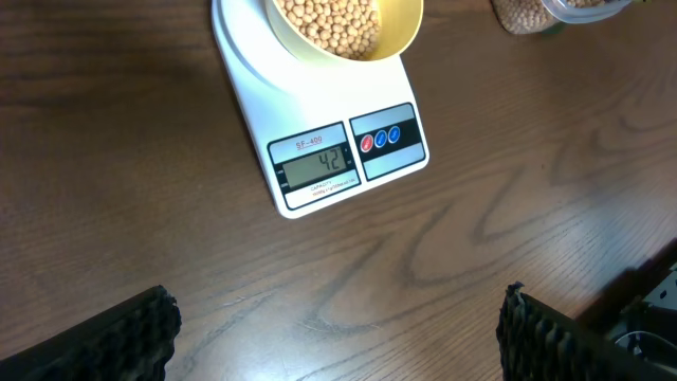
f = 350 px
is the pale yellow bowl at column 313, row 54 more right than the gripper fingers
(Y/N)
N.

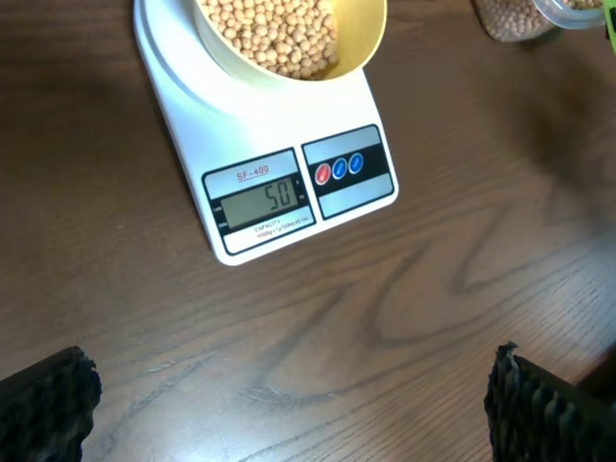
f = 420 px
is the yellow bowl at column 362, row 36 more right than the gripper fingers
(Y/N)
Y.

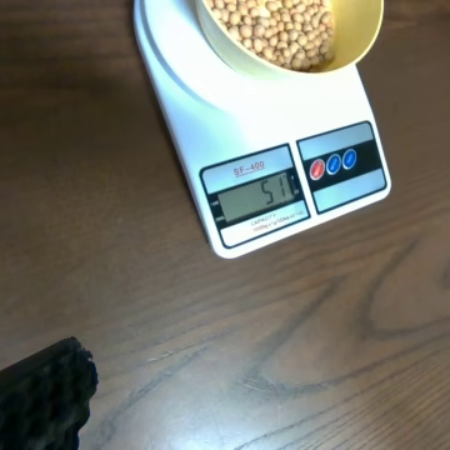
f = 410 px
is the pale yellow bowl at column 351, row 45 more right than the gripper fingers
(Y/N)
Y.

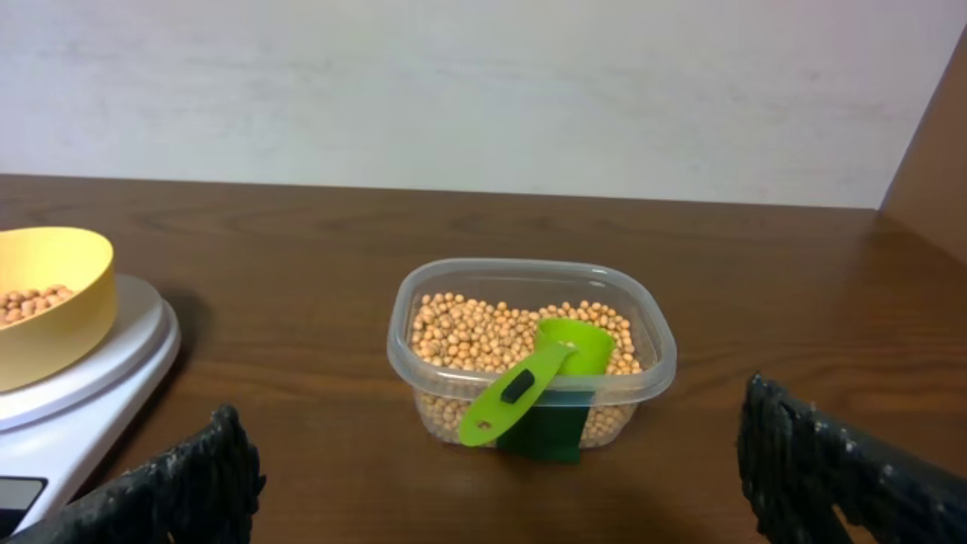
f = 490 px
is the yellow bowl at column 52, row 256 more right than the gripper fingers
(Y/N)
N.

